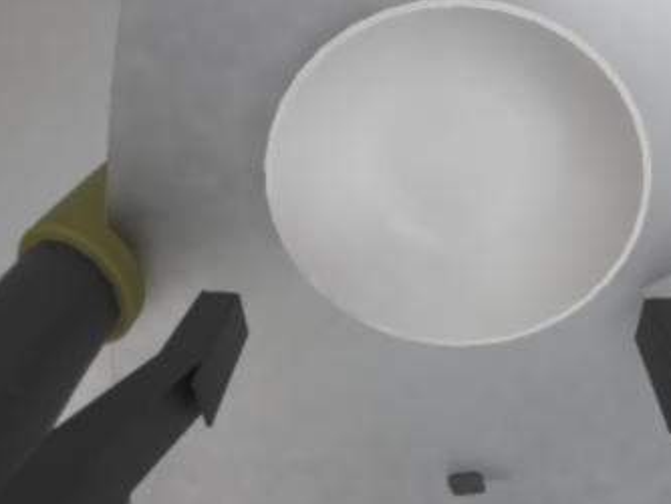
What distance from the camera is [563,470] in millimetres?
372

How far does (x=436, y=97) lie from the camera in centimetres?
24.1

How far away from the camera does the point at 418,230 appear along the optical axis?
0.276 metres

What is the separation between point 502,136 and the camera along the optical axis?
244mm

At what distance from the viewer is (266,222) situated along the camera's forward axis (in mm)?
300

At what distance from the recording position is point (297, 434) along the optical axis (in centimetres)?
39.5

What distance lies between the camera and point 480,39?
0.686 ft

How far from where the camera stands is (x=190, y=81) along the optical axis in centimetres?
26.4
